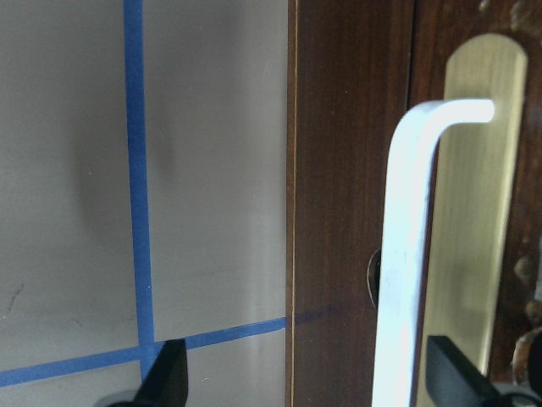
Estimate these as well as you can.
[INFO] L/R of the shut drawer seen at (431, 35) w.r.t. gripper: right
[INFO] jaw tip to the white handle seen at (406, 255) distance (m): 0.06
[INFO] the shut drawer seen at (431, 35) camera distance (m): 0.15
